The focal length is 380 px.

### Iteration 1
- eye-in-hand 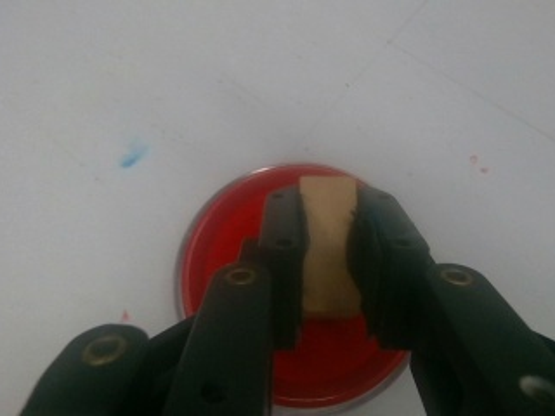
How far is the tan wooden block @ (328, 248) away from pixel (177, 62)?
roughly 11cm

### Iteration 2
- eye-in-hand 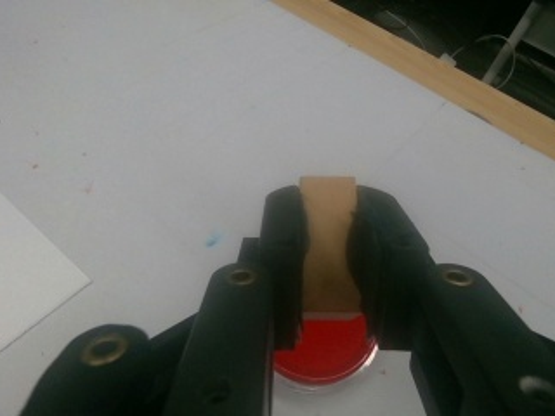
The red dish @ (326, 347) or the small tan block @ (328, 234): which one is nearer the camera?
the small tan block
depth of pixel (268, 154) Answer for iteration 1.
roughly 15cm

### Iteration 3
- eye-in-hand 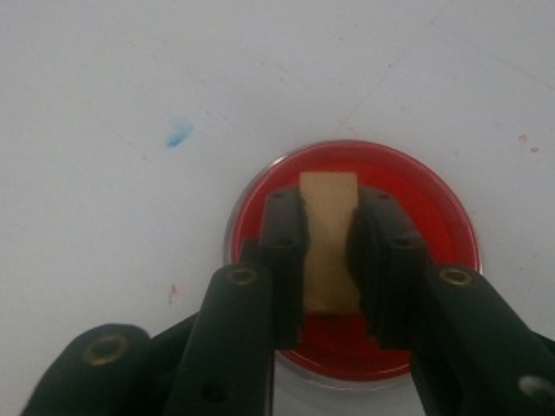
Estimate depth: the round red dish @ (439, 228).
roughly 12cm

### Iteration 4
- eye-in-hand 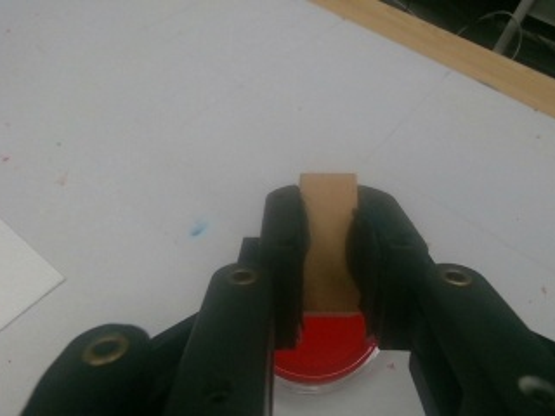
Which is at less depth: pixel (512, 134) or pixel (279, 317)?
pixel (279, 317)

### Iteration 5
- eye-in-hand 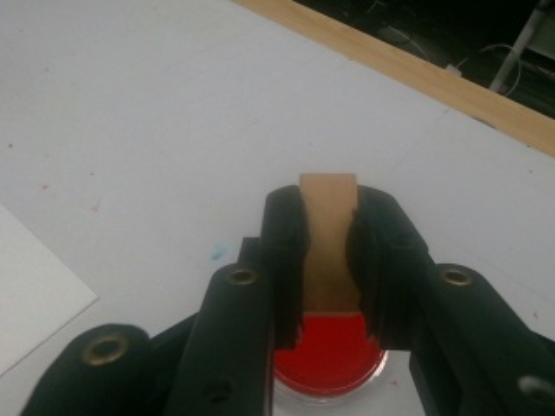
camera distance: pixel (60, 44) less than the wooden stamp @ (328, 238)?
no
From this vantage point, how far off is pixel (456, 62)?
roughly 160cm
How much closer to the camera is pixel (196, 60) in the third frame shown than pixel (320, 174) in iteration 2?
13cm

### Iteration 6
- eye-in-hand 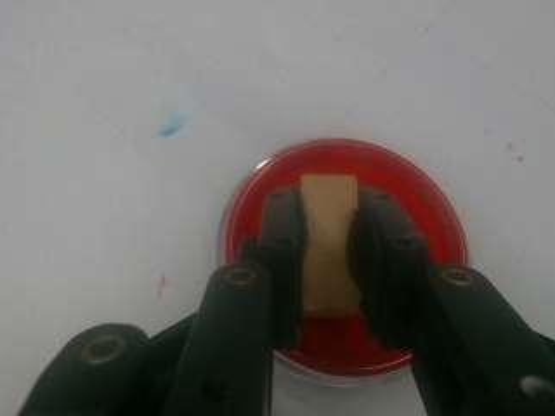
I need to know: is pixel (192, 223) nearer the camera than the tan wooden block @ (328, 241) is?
no
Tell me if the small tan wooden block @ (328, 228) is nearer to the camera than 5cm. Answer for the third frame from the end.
no
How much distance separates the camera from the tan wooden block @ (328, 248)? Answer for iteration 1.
roughly 10cm
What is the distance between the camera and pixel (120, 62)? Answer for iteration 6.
roughly 16cm
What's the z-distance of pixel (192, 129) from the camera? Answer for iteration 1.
roughly 15cm
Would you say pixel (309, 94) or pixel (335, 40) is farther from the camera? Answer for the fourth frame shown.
pixel (335, 40)
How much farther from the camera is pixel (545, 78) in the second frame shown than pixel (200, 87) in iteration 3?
141cm
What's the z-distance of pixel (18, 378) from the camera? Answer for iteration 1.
roughly 12cm
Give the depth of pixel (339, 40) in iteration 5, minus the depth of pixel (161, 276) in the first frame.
34cm
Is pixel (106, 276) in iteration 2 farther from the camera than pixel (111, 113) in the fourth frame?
no
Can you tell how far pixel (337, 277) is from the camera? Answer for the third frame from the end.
roughly 10cm
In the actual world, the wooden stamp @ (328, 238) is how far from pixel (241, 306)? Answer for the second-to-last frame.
roughly 4cm
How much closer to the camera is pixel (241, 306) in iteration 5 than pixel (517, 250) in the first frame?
7cm
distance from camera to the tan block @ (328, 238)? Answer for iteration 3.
roughly 10cm
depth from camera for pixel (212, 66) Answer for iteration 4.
roughly 32cm
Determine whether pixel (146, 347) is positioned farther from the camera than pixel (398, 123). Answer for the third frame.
no
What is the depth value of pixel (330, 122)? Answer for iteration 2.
roughly 33cm
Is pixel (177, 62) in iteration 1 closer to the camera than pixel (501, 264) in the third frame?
no
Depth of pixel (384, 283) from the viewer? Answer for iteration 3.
roughly 8cm
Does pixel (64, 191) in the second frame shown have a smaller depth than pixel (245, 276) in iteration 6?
no
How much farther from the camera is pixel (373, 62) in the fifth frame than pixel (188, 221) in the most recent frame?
29cm
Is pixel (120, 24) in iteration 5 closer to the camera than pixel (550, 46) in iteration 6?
no
